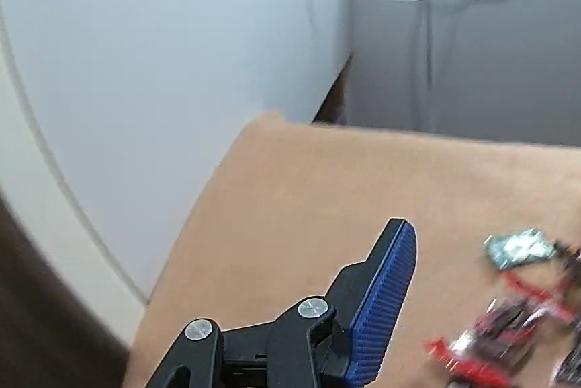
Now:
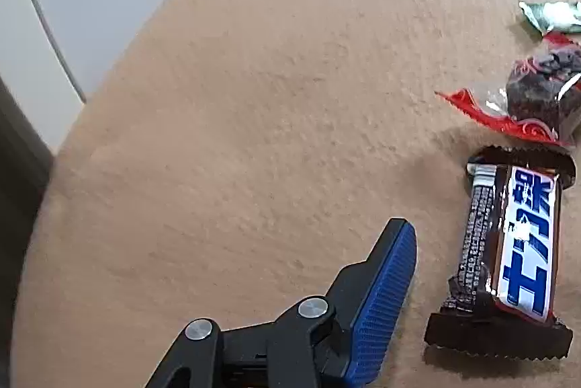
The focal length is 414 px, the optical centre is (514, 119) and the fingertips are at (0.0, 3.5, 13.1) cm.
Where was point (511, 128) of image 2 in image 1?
[473, 370]
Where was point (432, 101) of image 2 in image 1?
[416, 342]
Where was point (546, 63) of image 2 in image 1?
[499, 319]
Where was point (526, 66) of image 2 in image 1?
[484, 323]
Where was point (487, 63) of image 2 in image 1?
[457, 305]
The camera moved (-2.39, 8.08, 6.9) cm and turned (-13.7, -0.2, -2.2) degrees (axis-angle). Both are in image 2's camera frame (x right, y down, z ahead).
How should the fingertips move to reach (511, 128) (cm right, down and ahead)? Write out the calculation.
Same point in image 1: (473, 370)
Lens distortion: too large to triangulate
Estimated depth ≈ 14.5 cm
Right of the camera = (x − centre x) × depth ÷ focal length = (511 − 514) × 14.5 ÷ 414 = -0.1 cm
Down from the camera = (y − centre y) × depth ÷ focal length = (128 − 119) × 14.5 ÷ 414 = 0.3 cm
From the fingertips = (right, down, depth) − fingertips = (-0.1, 0.3, 14.5) − (0.0, 3.5, 13.1) = (-0.1, -3.2, 1.4) cm
If I closed now, would that point be between the fingertips? no
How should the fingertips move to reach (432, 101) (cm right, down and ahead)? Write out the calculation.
Same point in image 1: (416, 342)
Lens distortion: too large to triangulate
Estimated depth ≈ 17.7 cm
Right of the camera = (x − centre x) × depth ÷ focal length = (432 − 514) × 17.7 ÷ 414 = -3.5 cm
Down from the camera = (y − centre y) × depth ÷ focal length = (101 − 119) × 17.7 ÷ 414 = -0.8 cm
From the fingertips = (right, down, depth) − fingertips = (-3.5, -0.8, 17.7) − (0.0, 3.5, 13.1) = (-3.5, -4.3, 4.6) cm
If I closed now, would that point be between the fingertips? no
